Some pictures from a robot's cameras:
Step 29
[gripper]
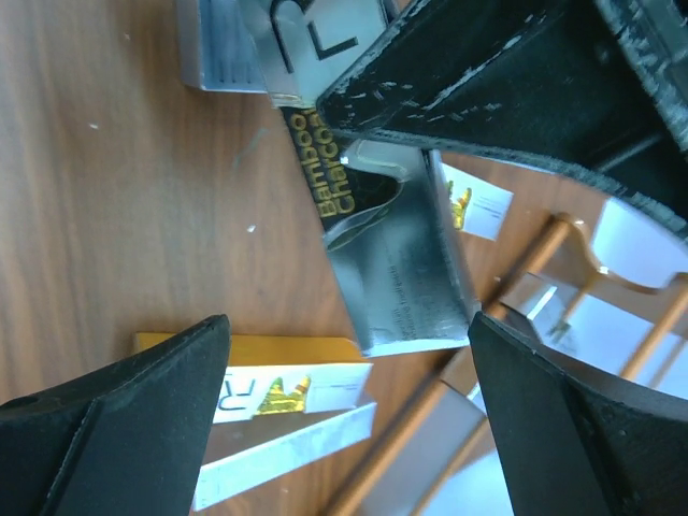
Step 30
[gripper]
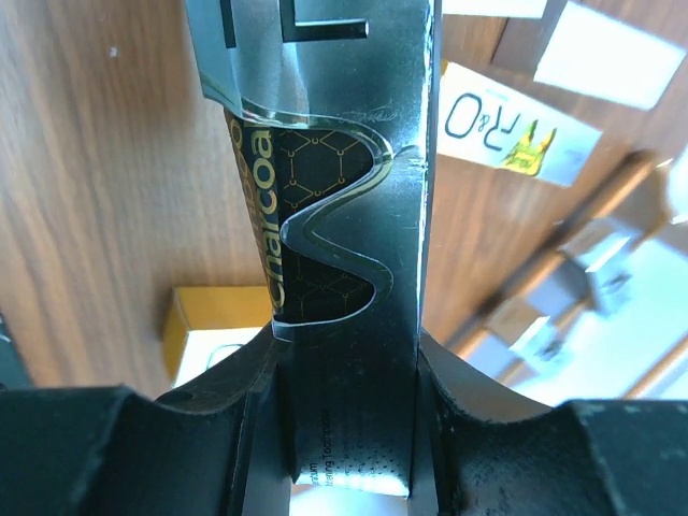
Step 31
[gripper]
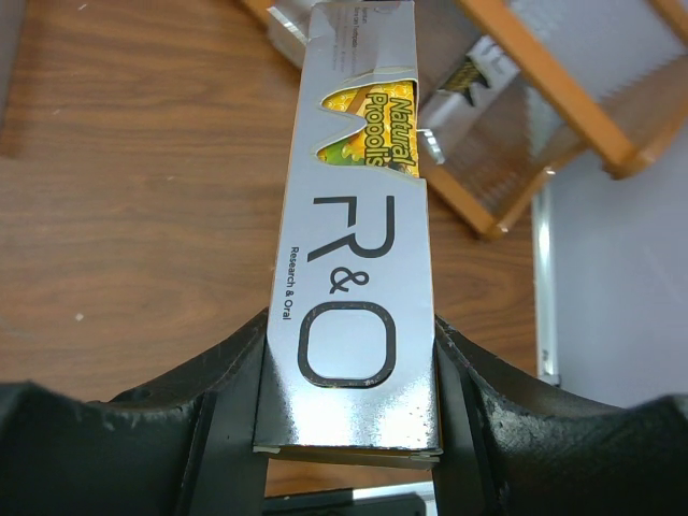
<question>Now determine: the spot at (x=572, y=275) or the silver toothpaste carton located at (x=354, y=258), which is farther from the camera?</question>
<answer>the spot at (x=572, y=275)</answer>
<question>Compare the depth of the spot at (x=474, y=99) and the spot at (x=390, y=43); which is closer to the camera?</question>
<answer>the spot at (x=390, y=43)</answer>
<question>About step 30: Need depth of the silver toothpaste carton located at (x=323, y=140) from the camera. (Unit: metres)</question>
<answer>0.08 meters</answer>
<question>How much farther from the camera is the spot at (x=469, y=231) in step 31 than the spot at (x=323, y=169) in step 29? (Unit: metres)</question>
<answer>0.29 meters</answer>
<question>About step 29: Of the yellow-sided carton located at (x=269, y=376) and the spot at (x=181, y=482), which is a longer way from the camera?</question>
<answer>the yellow-sided carton located at (x=269, y=376)</answer>
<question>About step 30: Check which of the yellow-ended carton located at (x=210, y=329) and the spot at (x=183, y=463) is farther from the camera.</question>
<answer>the yellow-ended carton located at (x=210, y=329)</answer>
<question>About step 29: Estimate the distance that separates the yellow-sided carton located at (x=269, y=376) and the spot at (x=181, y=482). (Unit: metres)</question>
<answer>0.20 meters</answer>
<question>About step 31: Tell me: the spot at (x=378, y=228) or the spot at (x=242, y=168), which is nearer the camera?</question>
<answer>the spot at (x=378, y=228)</answer>
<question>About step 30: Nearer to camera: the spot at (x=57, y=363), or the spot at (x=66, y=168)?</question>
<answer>the spot at (x=66, y=168)</answer>
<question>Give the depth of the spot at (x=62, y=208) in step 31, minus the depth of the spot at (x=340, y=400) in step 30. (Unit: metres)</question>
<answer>0.25 meters</answer>
